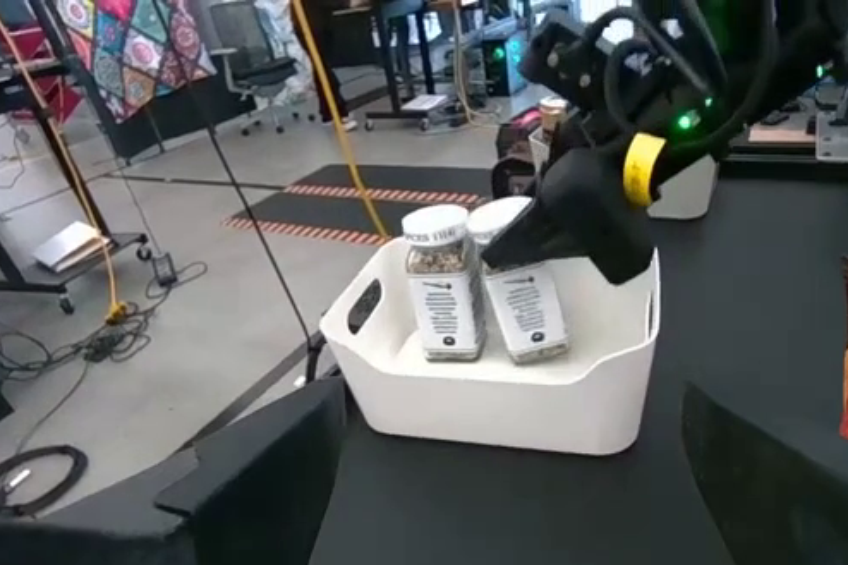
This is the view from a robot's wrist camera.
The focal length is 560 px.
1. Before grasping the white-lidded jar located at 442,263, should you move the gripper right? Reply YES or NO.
NO
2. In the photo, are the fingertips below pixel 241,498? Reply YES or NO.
NO
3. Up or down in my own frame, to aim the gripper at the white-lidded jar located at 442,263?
down
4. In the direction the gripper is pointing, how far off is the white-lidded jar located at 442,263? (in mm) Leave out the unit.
263
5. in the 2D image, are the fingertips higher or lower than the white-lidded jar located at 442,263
lower
